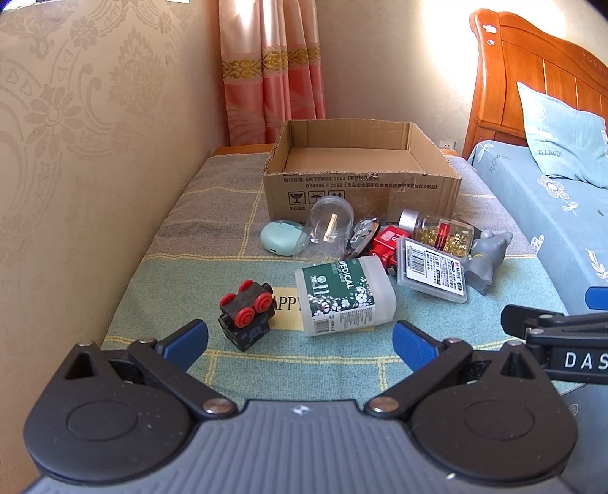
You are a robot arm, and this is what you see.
Question: What's the z-distance of the spot at column 525, row 114 from the camera, in mm? A rough figure will do. Reply in plain English.
Answer: Roughly 780 millimetres.

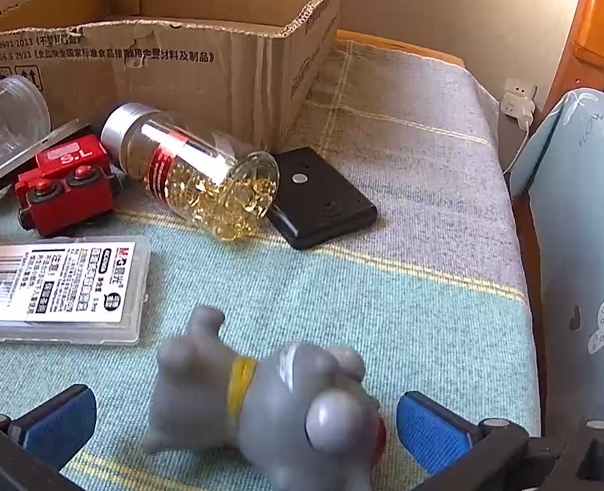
Question: What's the z-distance of the spot at column 451, row 183 from the camera, in mm? A rough figure will do. Reply in plain English.
Answer: Roughly 280 millimetres.

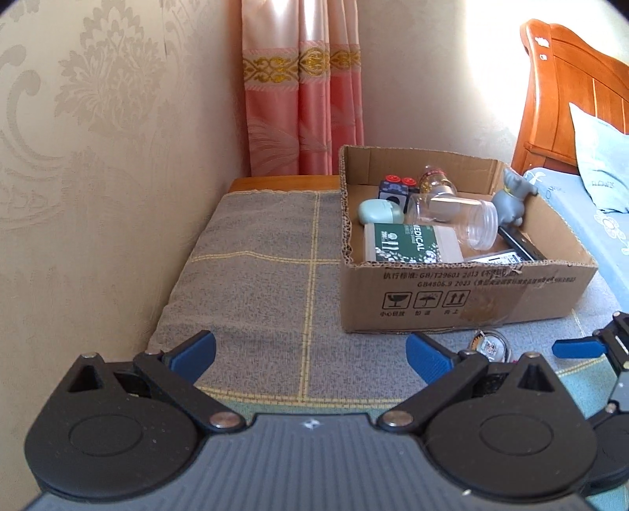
Question: What's the z-distance of the spot at column 246, row 166 from the camera, in mm? A rough figure will do. Reply in plain English.
Answer: Roughly 545 millimetres.

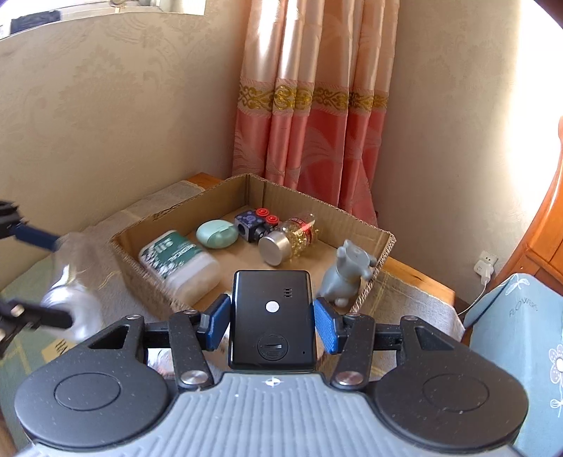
Question: What's the z-distance of the spot at column 207, row 236 from the camera, in mm? A rough figure will do. Reply in plain English.
Answer: Roughly 330 millimetres.

